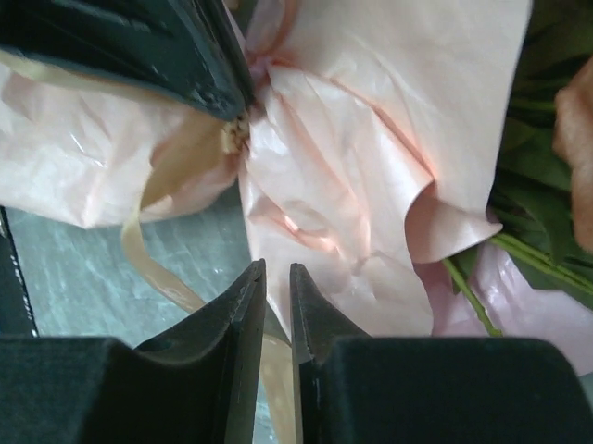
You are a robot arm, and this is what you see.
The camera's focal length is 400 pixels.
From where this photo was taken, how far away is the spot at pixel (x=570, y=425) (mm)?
I'd estimate 29mm.

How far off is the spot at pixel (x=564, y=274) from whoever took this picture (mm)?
It's 130mm away.

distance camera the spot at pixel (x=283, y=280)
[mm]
Close to 163mm.

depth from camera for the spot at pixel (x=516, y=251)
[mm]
It's about 135mm away.

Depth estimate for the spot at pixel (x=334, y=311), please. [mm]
Around 95mm.

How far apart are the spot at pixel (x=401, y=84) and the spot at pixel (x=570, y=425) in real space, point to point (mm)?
About 106mm.

